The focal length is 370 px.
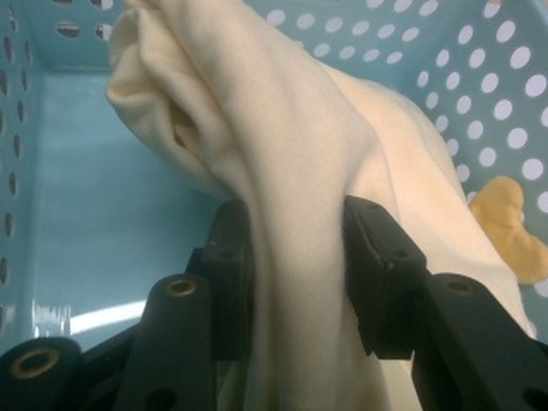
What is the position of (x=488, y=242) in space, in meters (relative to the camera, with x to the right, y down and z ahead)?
(0.086, 0.015, 0.151)

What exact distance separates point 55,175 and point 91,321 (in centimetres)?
6.2

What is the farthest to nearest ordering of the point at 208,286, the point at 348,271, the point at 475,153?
the point at 475,153 → the point at 348,271 → the point at 208,286

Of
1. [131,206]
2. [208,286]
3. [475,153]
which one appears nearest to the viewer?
[208,286]

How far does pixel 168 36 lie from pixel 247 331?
7.7 cm

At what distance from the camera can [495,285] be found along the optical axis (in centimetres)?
13.6

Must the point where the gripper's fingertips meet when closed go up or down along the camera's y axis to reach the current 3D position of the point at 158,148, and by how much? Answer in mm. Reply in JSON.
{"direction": "up", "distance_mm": 24}

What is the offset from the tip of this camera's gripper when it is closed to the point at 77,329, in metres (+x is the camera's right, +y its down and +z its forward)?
(-0.077, 0.038, 0.018)

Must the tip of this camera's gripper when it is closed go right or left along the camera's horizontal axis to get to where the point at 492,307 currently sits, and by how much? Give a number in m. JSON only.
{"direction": "right", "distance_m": 0.032}

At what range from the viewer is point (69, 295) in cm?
13.5

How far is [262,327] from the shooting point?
86 mm

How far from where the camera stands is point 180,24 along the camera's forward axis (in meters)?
0.095

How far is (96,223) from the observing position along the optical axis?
148mm

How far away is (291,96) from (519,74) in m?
0.121

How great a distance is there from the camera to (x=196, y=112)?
96 millimetres

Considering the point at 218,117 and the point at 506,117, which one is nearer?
the point at 218,117

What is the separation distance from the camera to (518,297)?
0.146 m

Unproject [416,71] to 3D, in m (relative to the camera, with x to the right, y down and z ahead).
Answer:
(0.080, -0.076, 0.211)

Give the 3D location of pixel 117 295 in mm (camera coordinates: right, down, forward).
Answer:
(-60, 35, 141)

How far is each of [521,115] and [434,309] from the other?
132 millimetres

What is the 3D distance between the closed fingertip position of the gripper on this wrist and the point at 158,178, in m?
0.078

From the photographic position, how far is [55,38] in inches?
6.12

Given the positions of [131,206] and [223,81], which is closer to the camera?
[223,81]

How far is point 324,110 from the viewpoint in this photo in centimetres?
10.2

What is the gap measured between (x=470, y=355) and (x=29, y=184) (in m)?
0.152

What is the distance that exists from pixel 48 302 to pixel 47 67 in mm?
106

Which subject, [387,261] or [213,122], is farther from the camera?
[213,122]
